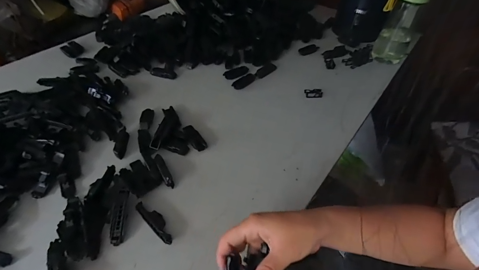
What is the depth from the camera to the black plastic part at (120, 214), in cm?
37.5
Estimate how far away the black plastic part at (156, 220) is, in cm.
37.5
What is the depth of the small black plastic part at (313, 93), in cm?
59.4
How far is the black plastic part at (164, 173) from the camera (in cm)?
43.5
